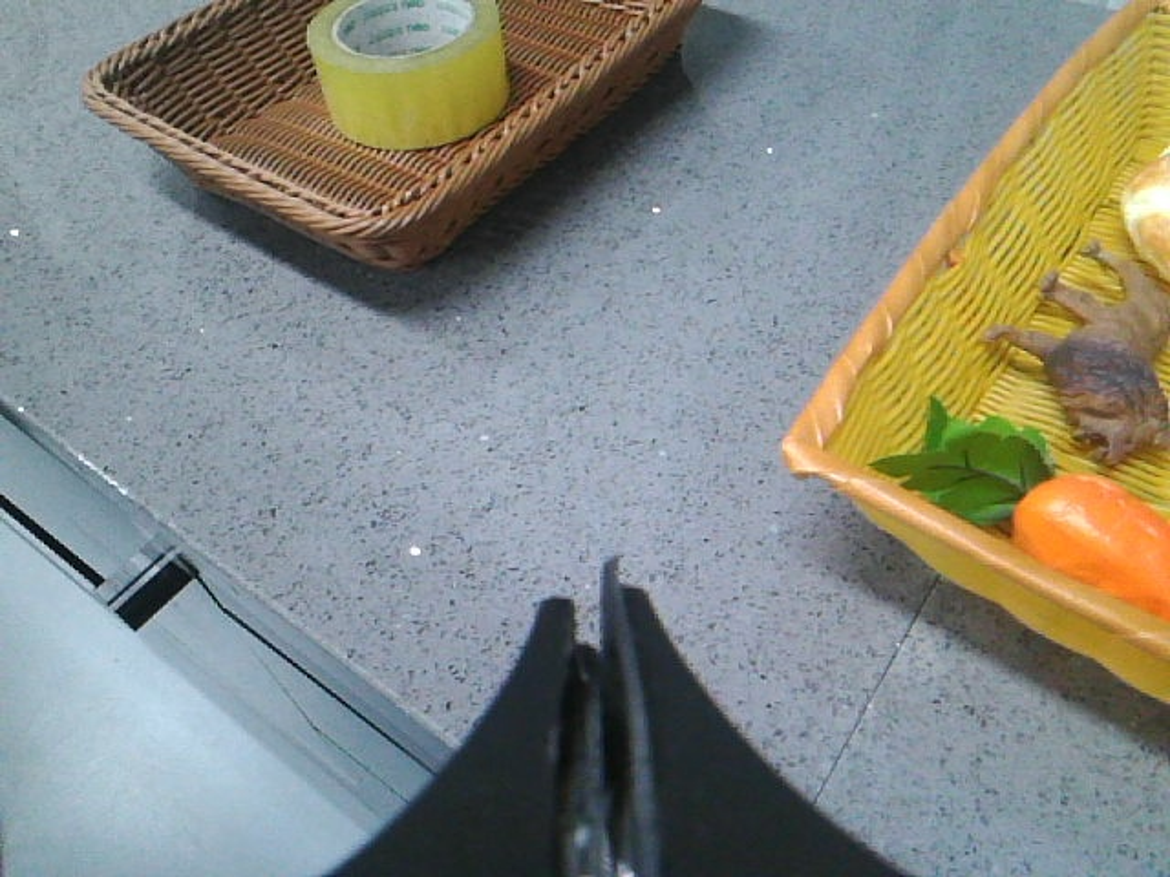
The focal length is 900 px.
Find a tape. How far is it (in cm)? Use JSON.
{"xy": [412, 72], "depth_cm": 48.9}
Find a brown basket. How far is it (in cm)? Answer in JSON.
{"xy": [216, 90], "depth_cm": 54.9}
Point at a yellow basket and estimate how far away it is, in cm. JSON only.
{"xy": [1042, 196], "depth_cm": 42.8}
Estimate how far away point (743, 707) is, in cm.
32.1
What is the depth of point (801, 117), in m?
0.548
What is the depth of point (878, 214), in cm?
48.7
